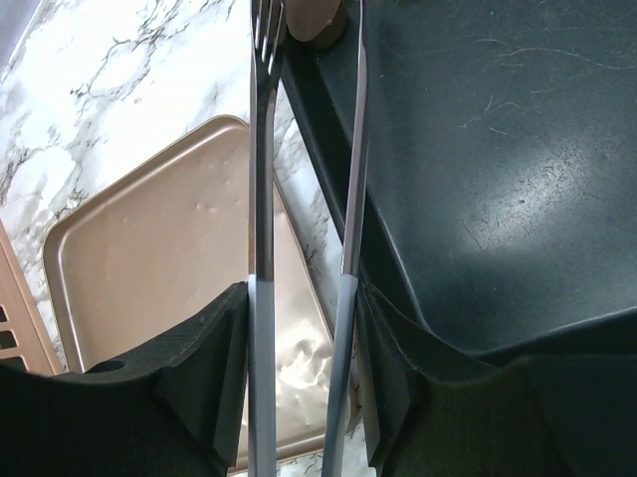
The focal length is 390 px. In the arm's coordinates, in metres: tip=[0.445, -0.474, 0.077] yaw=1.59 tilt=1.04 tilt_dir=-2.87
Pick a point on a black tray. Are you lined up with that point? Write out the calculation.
Black tray: pixel (501, 238)
Going straight down, the gripper lands at: (304, 292)
Offset right in the image ~ 0.071 m
Offset up in the image ~ 0.023 m
Image right, in the arm's axes = (cos(yaw), sin(yaw)) = (cos(1.59), sin(1.59)) = (-0.019, 1.000)
Image up, in the arm's axes = (-sin(yaw), cos(yaw)) = (-1.000, -0.019)
Move = offset right * image right + offset up * image up = 0.071 * (-0.019, 1.000) + 0.023 * (-1.000, -0.019) = (-0.024, 0.071) m
New position = tip + move = (0.445, -0.474) + (-0.024, 0.071) = (0.421, -0.403) m
Length of the move = sqrt((-0.024)**2 + 0.071**2) = 0.075 m
Lined up (within 0.02 m)? 0.075 >= 0.02, so no
